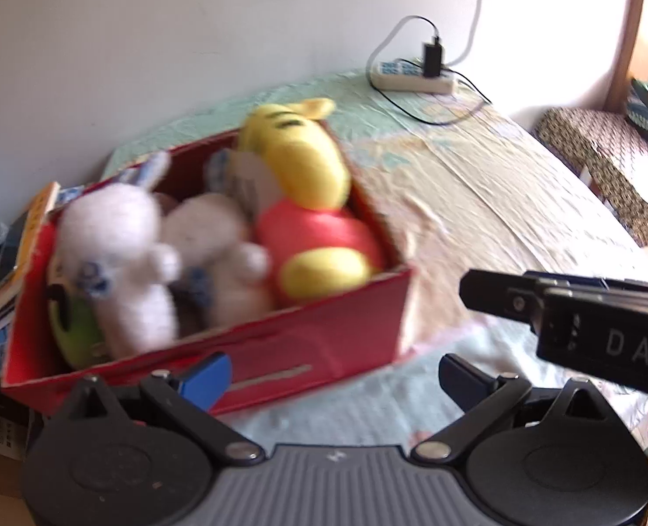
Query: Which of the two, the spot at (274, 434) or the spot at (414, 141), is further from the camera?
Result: the spot at (414, 141)
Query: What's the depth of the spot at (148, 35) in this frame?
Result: 44.6 cm
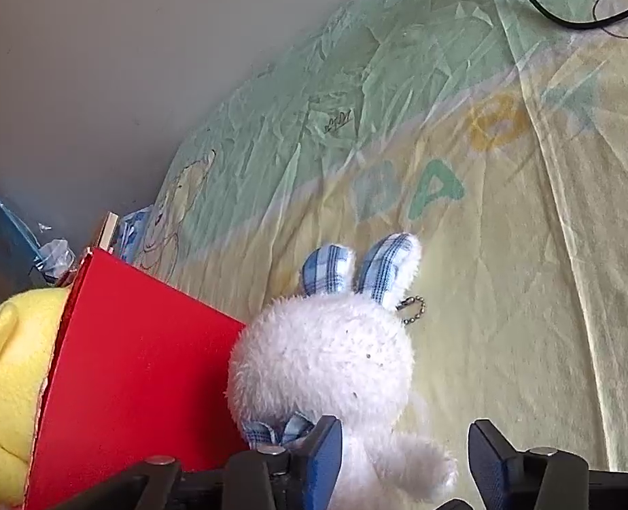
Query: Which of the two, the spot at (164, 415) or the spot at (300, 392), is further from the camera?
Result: the spot at (164, 415)
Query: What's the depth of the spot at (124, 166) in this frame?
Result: 85.2 cm
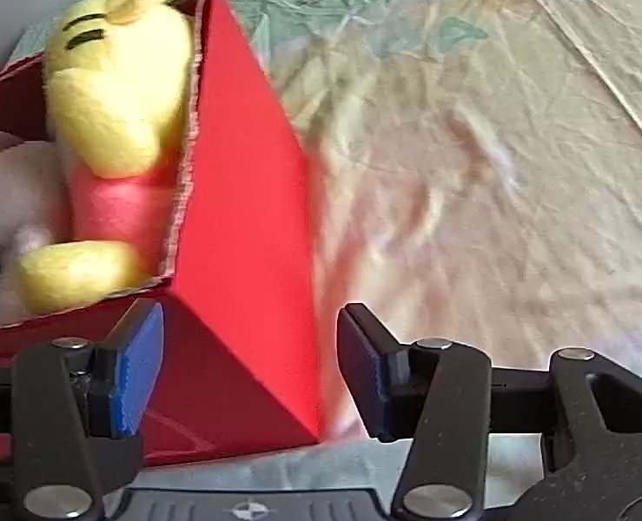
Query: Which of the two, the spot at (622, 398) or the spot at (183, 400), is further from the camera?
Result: the spot at (183, 400)
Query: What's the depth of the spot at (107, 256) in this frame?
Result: 20.5 cm
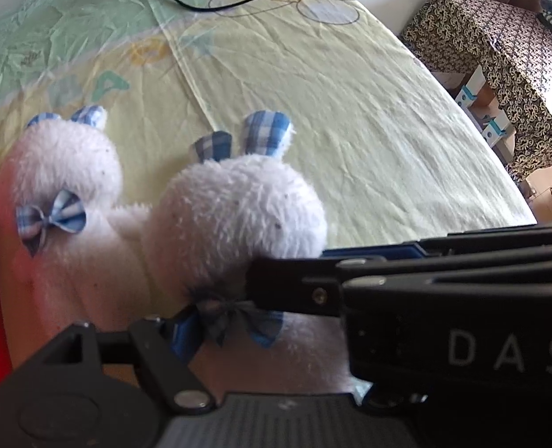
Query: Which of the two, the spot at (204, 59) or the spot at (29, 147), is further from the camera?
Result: the spot at (204, 59)
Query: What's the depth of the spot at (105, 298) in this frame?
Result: 14.0 cm
